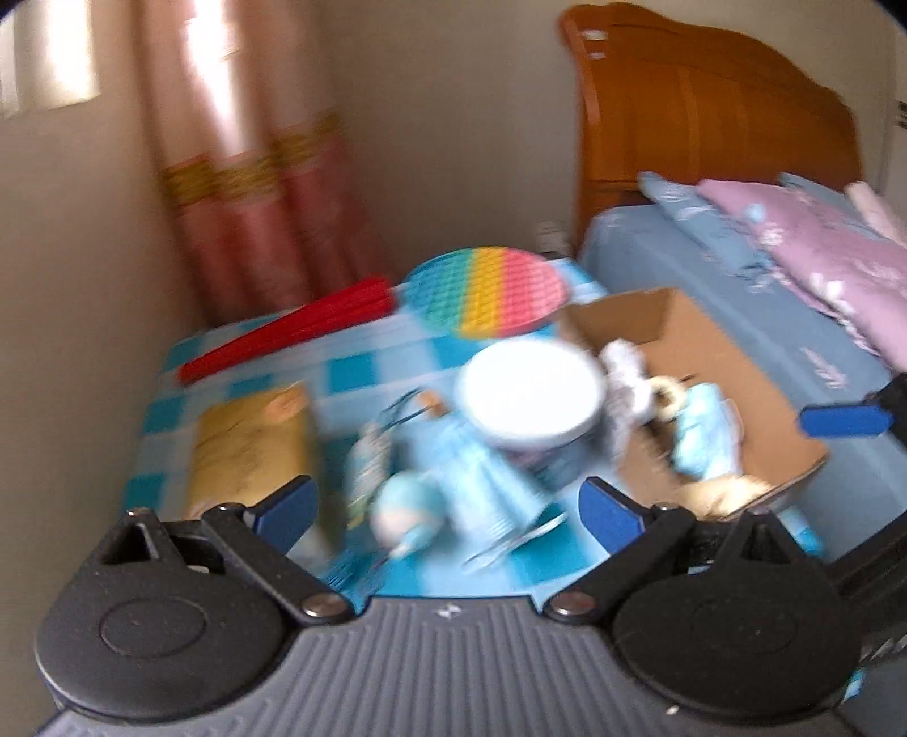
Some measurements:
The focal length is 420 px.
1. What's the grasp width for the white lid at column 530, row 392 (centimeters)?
10.1
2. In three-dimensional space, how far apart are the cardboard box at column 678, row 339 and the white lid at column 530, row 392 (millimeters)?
206
